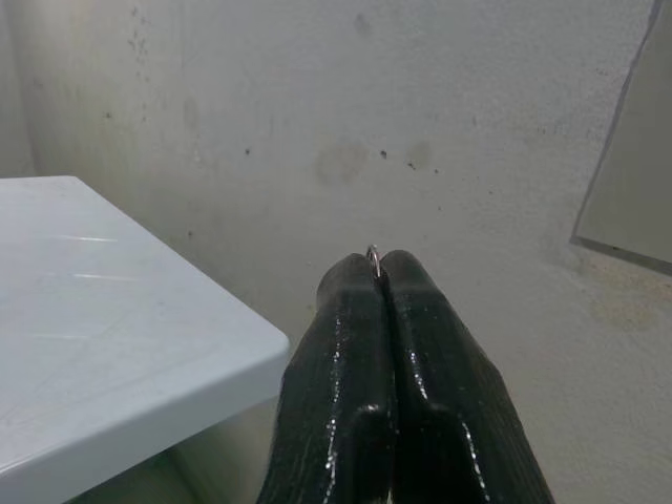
Which one's nearer, the spot at x=294, y=110 or the spot at x=195, y=143? the spot at x=294, y=110
I'd like to know which is nearer the camera: the spot at x=454, y=205 or the spot at x=463, y=328. the spot at x=463, y=328
what is distance of the spot at x=644, y=408 to the camera about 29.0cm
the camera and the spot at x=530, y=172 less than 59cm apart? Write 1 for yes and 0 for no. 1
How far are the spot at x=197, y=149 and the spot at x=644, y=408 from each other? about 66.5cm
Measure the straight-line distance from the spot at x=195, y=143 to the spot at x=294, y=110. about 27.6cm
